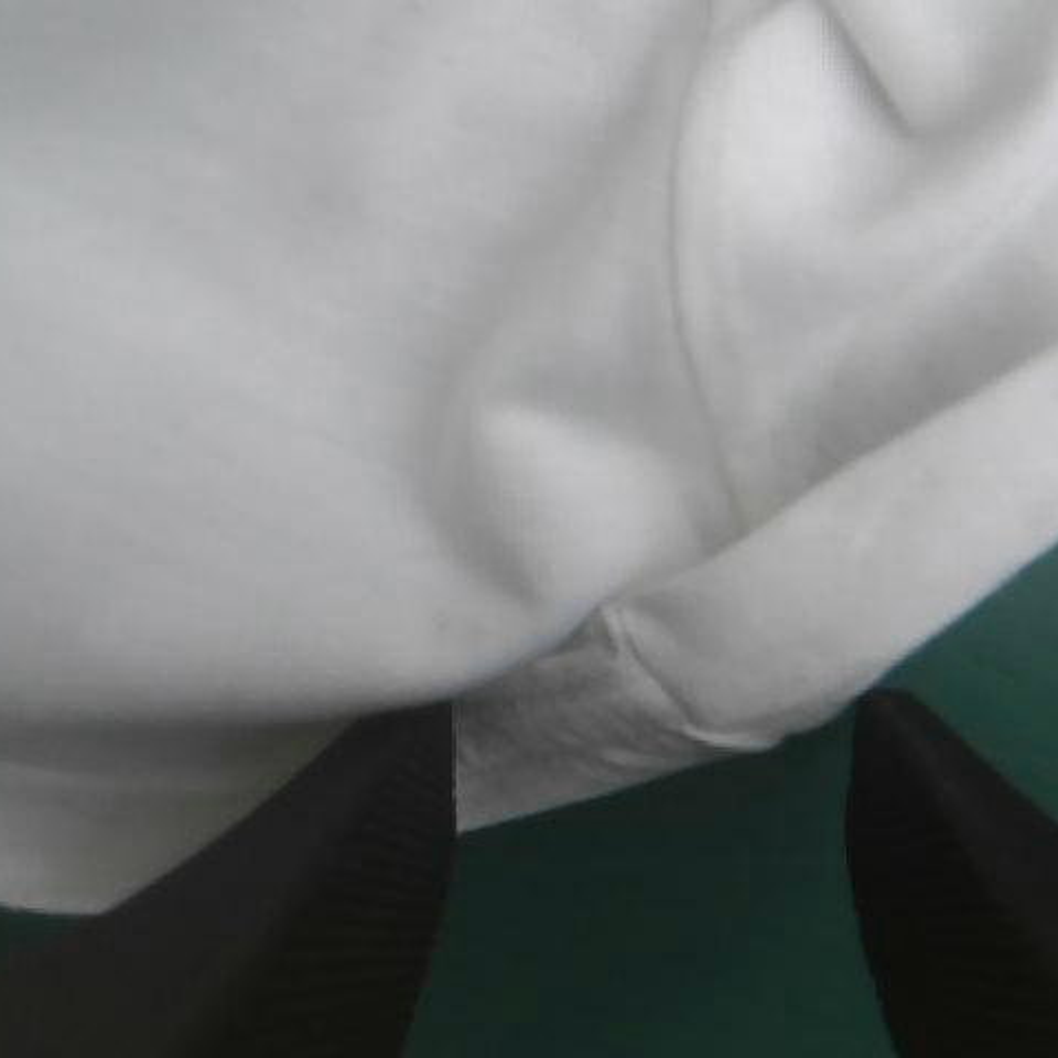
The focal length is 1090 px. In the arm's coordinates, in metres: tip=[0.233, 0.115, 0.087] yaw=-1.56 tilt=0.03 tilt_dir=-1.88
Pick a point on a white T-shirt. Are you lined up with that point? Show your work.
White T-shirt: at (591, 369)
Spot straight below the gripper: (653, 764)
Error right in the picture ≈ -0.007 m
Error up in the picture ≈ 0.046 m
Picture right, in the arm's axes = (cos(yaw), sin(yaw)) = (cos(-1.56), sin(-1.56)) = (0.011, -1.000)
Picture up, in the arm's axes = (-sin(yaw), cos(yaw)) = (1.000, 0.011)
Move = error right * picture right + error up * picture up = -0.007 * (0.011, -1.000) + 0.046 * (1.000, 0.011) = (0.046, 0.008) m
Goal = tip + move = (0.233, 0.115) + (0.046, 0.008) = (0.279, 0.123) m
Distance to move = sqrt(0.046^2 + 0.008^2) = 0.047 m
Lined up (within 0.02 m)? 0.047 >= 0.02, so no
